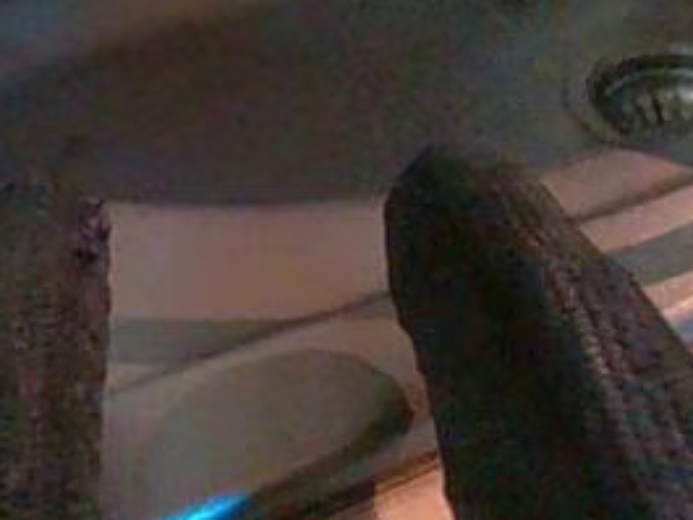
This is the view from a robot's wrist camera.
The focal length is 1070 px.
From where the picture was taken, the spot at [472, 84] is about 0.465 m away.
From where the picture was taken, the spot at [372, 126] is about 0.439 m away.
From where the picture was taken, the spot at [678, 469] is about 0.067 m away.
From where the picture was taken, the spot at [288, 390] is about 0.114 m away.
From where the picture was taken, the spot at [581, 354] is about 0.074 m away.
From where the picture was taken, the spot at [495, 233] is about 0.087 m away.
